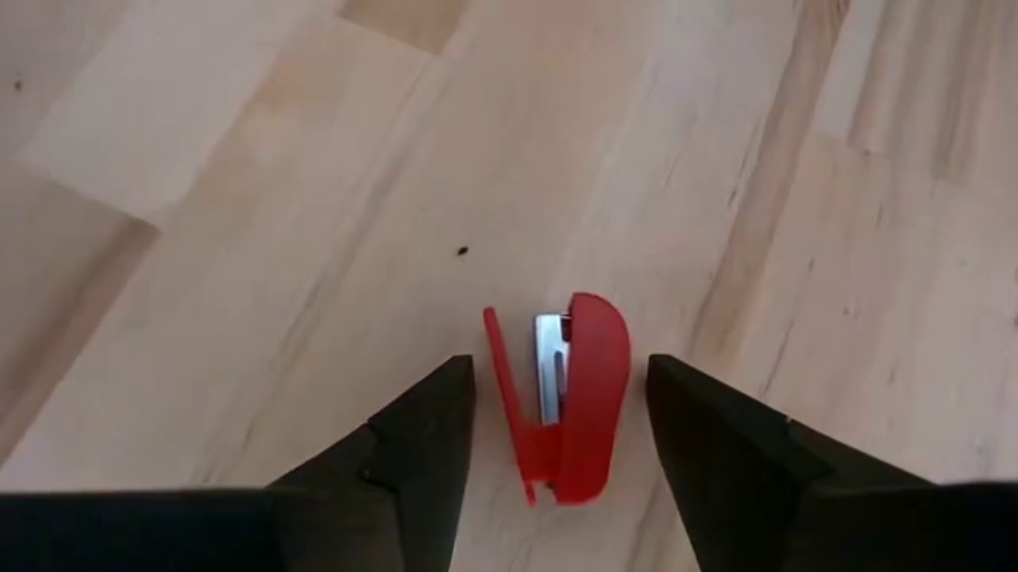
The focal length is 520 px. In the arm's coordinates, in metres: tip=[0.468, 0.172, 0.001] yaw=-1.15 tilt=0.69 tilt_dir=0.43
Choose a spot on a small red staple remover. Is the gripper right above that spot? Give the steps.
Small red staple remover: at (563, 445)
Going straight down, the gripper lands at: (565, 373)
Error right in the picture: about 0.000 m
Error up in the picture: about -0.015 m
Picture right, in the arm's axes = (cos(yaw), sin(yaw)) = (cos(-1.15), sin(-1.15)) = (0.408, -0.913)
Picture up, in the arm's axes = (-sin(yaw), cos(yaw)) = (0.913, 0.408)
Move = error right * picture right + error up * picture up = 0.000 * (0.408, -0.913) + (-0.015) * (0.913, 0.408) = (-0.014, -0.006) m
Goal = tip + move = (0.468, 0.172) + (-0.014, -0.006) = (0.454, 0.166) m
Distance to move = sqrt((-0.014)^2 + (-0.006)^2) = 0.015 m
Lined up (within 0.02 m)? 0.015 < 0.02, so yes
